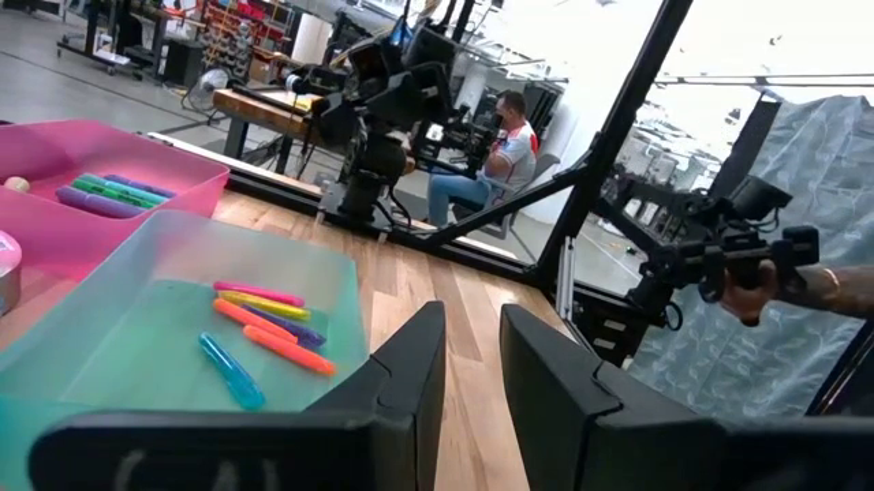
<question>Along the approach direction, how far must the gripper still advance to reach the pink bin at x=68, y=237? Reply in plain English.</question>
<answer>To be level with the pink bin at x=68, y=237, the gripper must still advance 24.0 centimetres.</answer>
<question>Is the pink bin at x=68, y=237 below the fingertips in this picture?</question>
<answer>Nope.</answer>
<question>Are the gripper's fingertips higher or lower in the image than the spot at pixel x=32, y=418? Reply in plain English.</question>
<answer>In the image, the gripper's fingertips appear higher than the spot at pixel x=32, y=418.</answer>
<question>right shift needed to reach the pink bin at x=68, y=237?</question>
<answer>Nope.</answer>
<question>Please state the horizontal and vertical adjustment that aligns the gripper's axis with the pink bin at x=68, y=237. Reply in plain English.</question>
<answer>To line the gripper up with the pink bin at x=68, y=237 in its own frame, it should move 31.3 centimetres left and 5.7 centimetres down.</answer>
